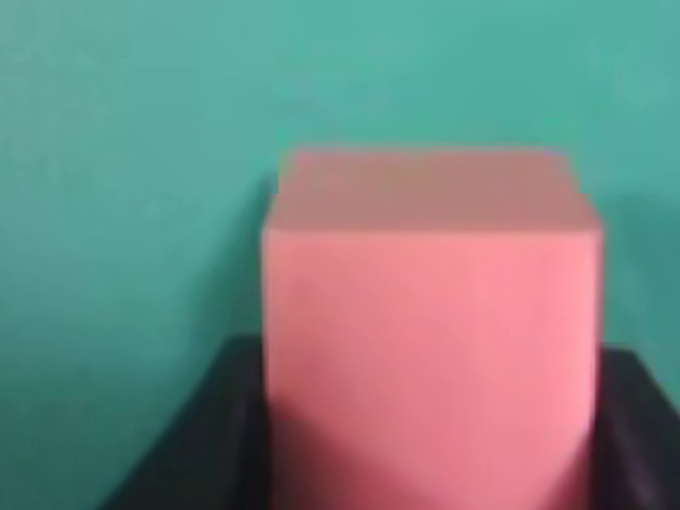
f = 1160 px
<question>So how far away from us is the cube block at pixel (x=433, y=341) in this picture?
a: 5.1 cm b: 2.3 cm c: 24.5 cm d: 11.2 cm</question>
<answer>d: 11.2 cm</answer>
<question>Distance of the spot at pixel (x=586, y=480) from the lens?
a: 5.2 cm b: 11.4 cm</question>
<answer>b: 11.4 cm</answer>
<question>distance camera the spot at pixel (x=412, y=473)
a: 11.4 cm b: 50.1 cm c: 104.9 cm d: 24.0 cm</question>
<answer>a: 11.4 cm</answer>
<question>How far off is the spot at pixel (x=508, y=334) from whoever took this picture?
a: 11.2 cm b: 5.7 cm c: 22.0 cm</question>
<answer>a: 11.2 cm</answer>
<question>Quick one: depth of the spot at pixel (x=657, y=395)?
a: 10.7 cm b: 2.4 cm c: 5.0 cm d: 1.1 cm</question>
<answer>a: 10.7 cm</answer>
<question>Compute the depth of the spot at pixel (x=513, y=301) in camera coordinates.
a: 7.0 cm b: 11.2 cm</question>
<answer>b: 11.2 cm</answer>
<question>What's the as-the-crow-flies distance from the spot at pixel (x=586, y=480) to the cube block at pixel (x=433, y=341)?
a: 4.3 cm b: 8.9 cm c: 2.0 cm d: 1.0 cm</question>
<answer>c: 2.0 cm</answer>
